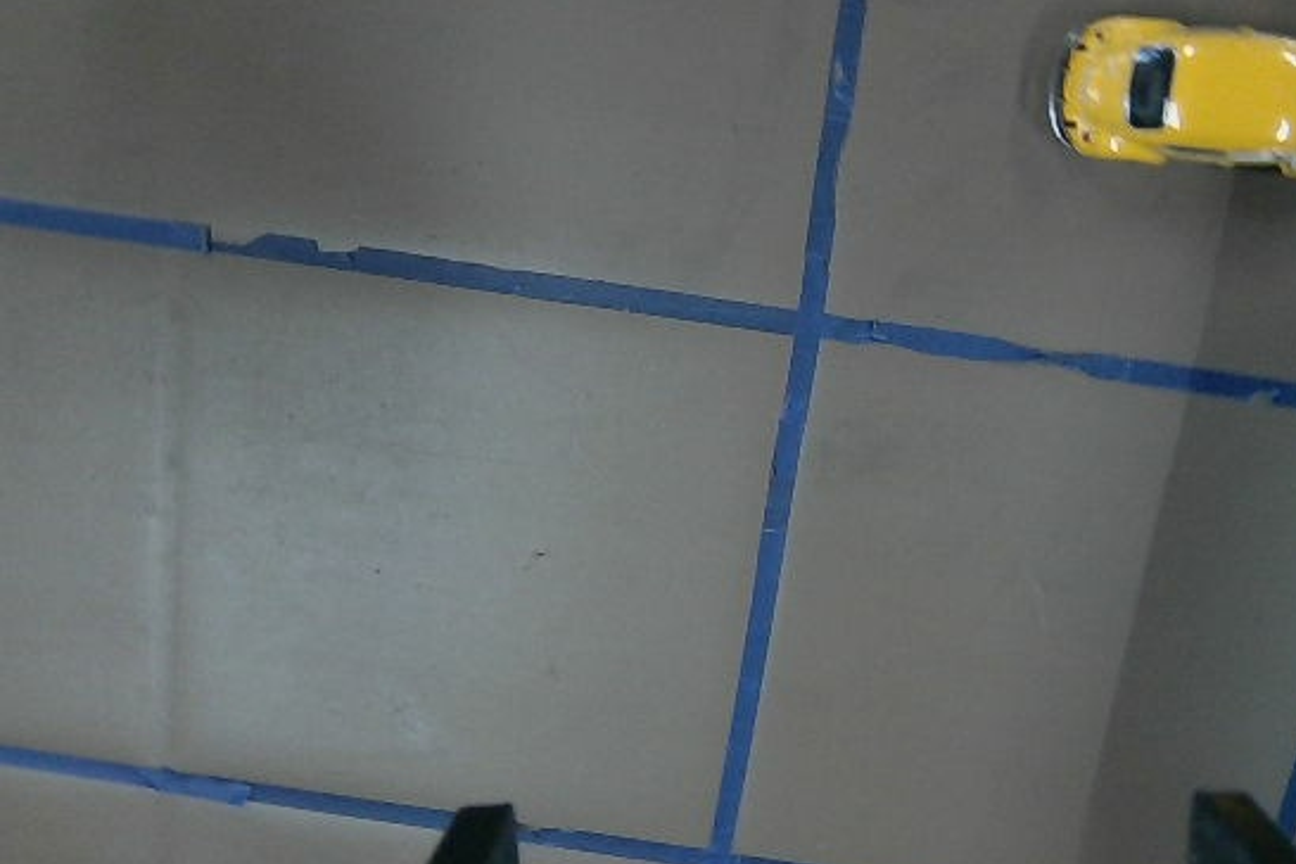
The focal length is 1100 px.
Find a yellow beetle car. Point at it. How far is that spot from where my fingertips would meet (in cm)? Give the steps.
Where the fingertips would meet: pixel (845, 825), depth ≈ 16.0 cm
Yellow beetle car: pixel (1147, 89), depth ≈ 37.5 cm
Forward = object depth - fingertip depth = 37.5 - 16.0 = 21.5 cm
Right of the fingertips ≈ 11.8 cm
Down from the fingertips ≈ -17.3 cm
Distance = sqrt(forward^2 + right^2 + down^2) = sqrt(21.5^2 + 11.8^2 + (-17.3)^2) = 30.0 cm
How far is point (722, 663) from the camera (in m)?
0.46
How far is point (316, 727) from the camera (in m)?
0.47
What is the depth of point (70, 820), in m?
0.49
